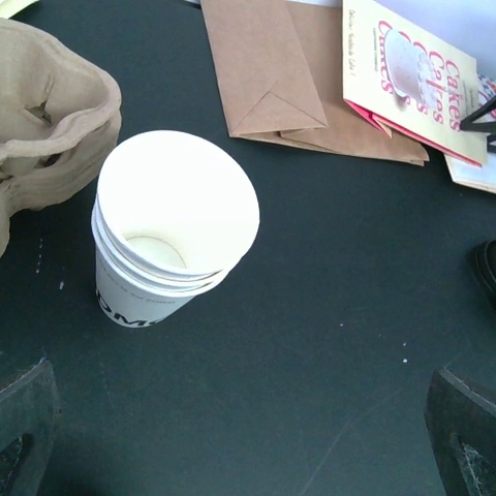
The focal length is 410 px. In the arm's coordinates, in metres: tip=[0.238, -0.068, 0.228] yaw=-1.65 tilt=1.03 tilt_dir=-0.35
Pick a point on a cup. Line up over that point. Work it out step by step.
Cup: pixel (173, 227)
Spot straight below the gripper: (110, 451)
Error right in the picture ≈ 0.012 m
Error up in the picture ≈ 0.144 m
Picture right, in the arm's axes = (cos(yaw), sin(yaw)) = (cos(-1.65), sin(-1.65)) = (-0.079, -0.997)
Picture up, in the arm's axes = (-sin(yaw), cos(yaw)) = (0.997, -0.079)
Move = error right × picture right + error up × picture up = 0.012 × (-0.079, -0.997) + 0.144 × (0.997, -0.079) = (0.143, -0.023) m
Goal = tip + move = (0.238, -0.068) + (0.143, -0.023) = (0.381, -0.091) m
Length of the move = √(0.143² + (-0.023)²) = 0.145 m
Already lined up (within 0.02 m)? 0.145 ≥ 0.02, so no
